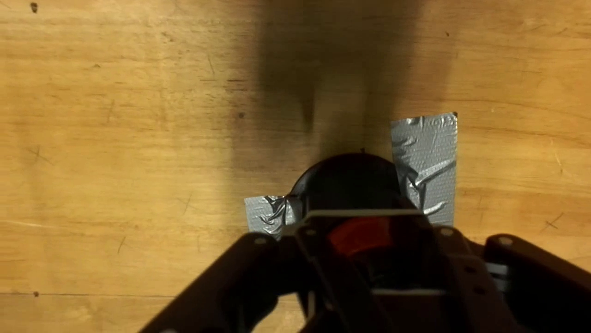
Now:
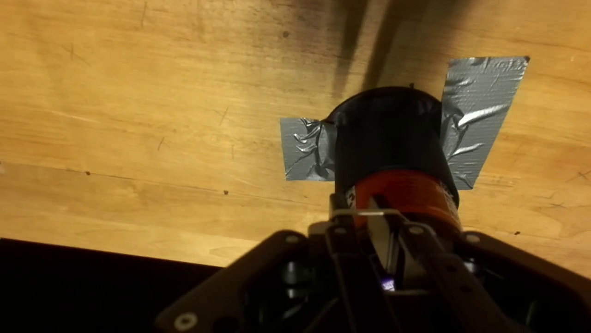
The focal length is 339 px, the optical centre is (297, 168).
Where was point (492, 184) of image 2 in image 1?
hidden
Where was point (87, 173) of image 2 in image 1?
[36, 294]
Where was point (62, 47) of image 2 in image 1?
[28, 150]
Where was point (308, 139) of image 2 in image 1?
[275, 219]
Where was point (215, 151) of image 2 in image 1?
[180, 246]
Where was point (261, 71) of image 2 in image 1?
[221, 152]
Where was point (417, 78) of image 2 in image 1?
[366, 143]
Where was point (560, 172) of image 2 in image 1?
[529, 223]
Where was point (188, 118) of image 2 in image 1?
[151, 210]
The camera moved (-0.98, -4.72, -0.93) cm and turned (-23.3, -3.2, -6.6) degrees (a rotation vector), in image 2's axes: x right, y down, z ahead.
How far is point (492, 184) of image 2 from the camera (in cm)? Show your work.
Same point in image 1: hidden, so can't triangulate
Depth by eye ≈ 29.2 cm
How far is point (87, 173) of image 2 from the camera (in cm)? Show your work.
Same point in image 1: (36, 294)
Lens distortion: small
Corrected for the turn = (36, 294) rotated by (23.3, 3.2, 6.6) degrees = (72, 122)
Shift in y = 122 − 173 = -51 px
Pixels from centre = 122 − 168 = -46 px
Depth = (focal length × move down − pixels from centre × move ahead) / shift = (339 × (-4.72) − (-46) × (-0.93)) / (-51) = (-1600.08 − 42.78) / (-51) = -1642.86 / (-51) = 32.2 cm
